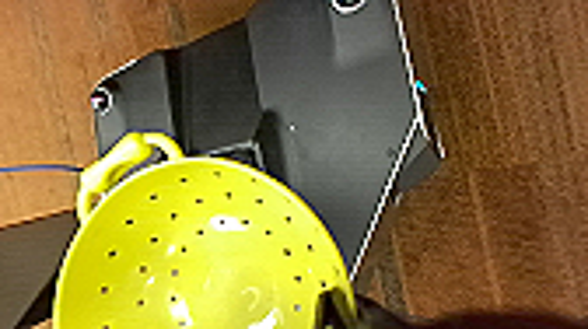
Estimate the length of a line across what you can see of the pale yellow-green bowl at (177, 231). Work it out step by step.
True span ≈ 10.1 cm
Endpoints: (78, 231), (327, 231)
Span in pixels = 327 − 78 = 249 px
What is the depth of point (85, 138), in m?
1.073
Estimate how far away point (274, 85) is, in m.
0.476
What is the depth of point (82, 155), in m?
1.091
